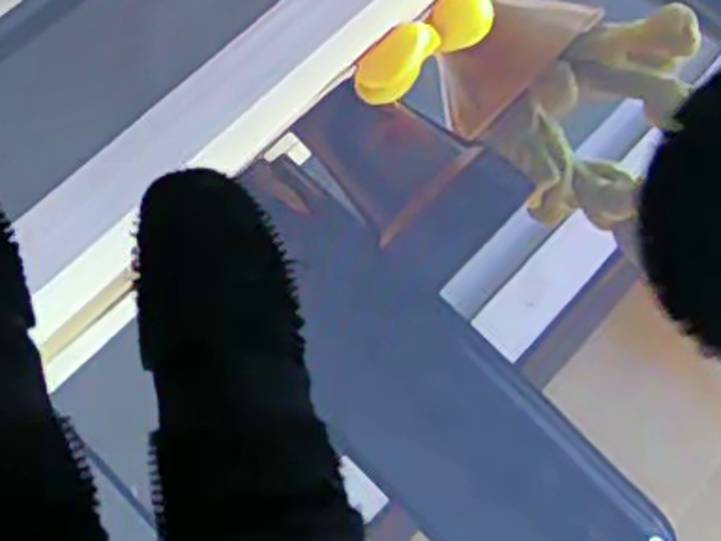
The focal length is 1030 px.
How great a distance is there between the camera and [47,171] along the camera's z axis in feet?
1.505

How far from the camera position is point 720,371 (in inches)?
21.64

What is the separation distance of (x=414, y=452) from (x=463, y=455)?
22 mm

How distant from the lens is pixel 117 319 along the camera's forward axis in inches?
17.61

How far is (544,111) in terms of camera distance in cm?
56.5

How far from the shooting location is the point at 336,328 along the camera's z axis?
1.583 ft

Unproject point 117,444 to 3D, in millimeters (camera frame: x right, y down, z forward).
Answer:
(-102, 75, 430)

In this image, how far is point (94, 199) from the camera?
46.2cm

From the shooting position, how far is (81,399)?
0.431m

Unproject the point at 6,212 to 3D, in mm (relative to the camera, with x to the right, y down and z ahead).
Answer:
(-159, -26, 445)

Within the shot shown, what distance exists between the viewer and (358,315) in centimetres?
48.9

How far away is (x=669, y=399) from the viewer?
0.535 metres

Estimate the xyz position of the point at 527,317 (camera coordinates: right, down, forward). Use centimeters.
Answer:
(7.1, 2.1, 52.1)
